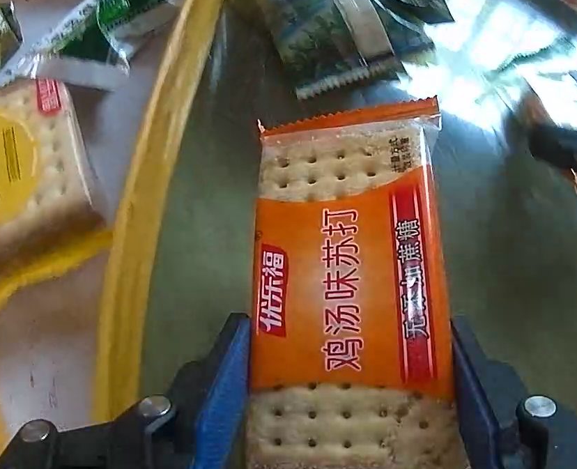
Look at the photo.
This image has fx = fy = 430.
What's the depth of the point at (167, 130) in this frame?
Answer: 13.3 centimeters.
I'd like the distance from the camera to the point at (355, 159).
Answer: 13.1 centimeters.
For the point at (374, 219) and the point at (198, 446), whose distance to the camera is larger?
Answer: The point at (374, 219).
